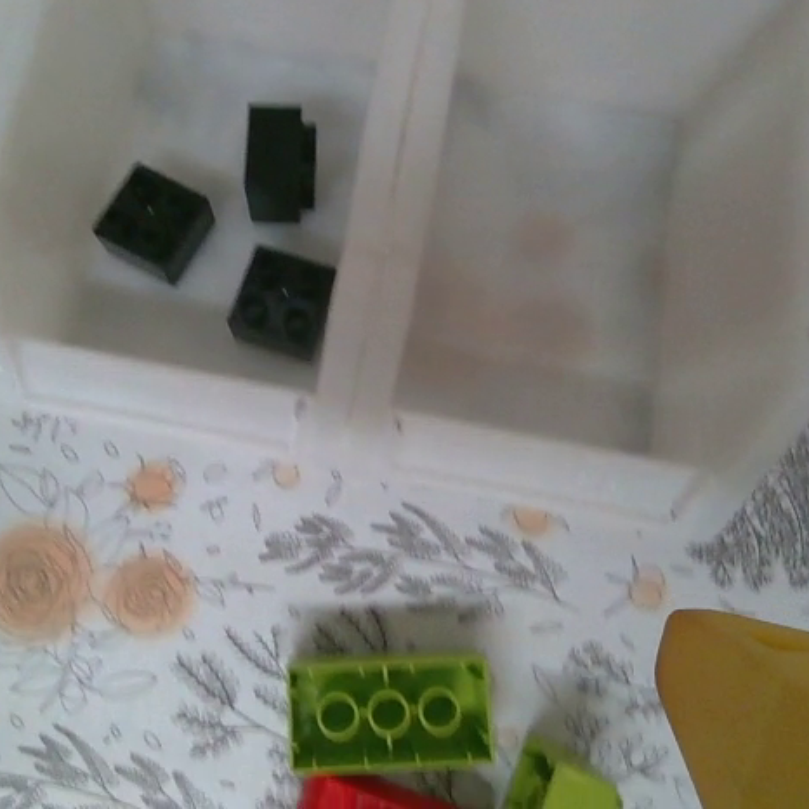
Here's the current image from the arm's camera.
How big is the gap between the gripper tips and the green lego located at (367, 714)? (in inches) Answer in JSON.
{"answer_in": 5.5}

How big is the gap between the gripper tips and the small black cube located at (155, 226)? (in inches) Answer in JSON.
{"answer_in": 7.4}

